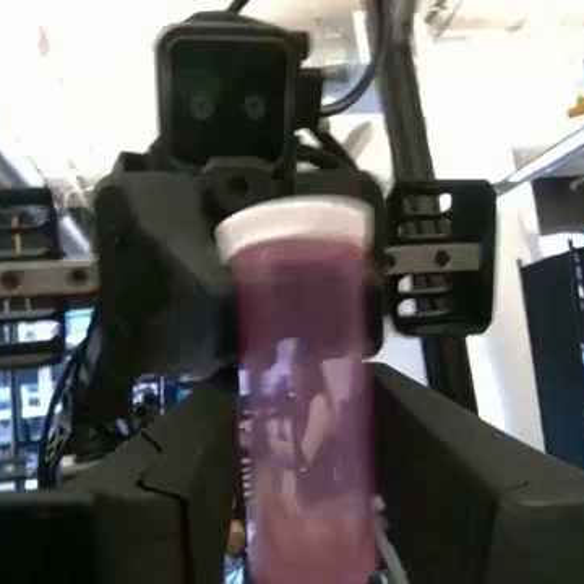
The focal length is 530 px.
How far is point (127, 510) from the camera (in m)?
0.042
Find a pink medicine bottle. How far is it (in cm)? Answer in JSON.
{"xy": [294, 242], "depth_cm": 8.8}
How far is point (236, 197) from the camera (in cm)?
17.7
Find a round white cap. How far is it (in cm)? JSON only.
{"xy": [315, 216], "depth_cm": 8.8}
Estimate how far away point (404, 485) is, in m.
0.082
